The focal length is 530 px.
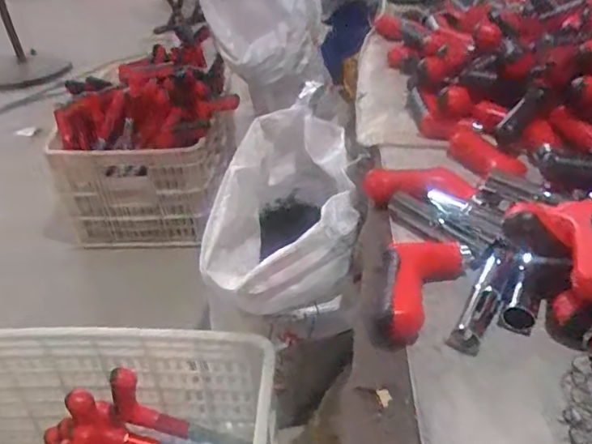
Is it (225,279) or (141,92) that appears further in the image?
(141,92)

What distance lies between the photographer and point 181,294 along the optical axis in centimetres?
165.7

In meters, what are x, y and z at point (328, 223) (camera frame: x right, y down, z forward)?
(0.049, 0.002, 0.807)

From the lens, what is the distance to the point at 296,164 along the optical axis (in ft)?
3.535

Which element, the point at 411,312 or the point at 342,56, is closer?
the point at 411,312

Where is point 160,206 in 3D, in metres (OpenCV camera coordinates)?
(-0.365, -0.043, 1.434)

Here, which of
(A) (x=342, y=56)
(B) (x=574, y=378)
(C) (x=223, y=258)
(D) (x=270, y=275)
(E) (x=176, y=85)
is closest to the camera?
(B) (x=574, y=378)

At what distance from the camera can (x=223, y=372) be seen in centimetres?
88.1

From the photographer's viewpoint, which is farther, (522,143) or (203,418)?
(203,418)

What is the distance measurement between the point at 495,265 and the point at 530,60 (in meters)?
0.325

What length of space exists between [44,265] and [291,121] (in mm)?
959

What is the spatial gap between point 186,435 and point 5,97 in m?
1.641

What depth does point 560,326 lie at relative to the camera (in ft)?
1.565

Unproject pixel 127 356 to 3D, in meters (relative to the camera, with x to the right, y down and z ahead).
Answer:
(-0.275, 0.220, 0.866)

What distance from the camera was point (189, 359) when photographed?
865 millimetres

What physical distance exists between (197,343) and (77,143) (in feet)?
2.611

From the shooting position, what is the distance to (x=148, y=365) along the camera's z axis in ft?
2.871

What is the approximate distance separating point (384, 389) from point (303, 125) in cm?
67.1

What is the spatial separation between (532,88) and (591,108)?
8.3cm

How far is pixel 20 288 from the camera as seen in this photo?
5.302ft

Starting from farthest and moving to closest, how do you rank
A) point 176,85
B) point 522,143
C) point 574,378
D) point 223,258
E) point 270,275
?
point 176,85, point 223,258, point 270,275, point 522,143, point 574,378

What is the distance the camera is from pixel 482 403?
431 mm

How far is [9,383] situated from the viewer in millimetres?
909
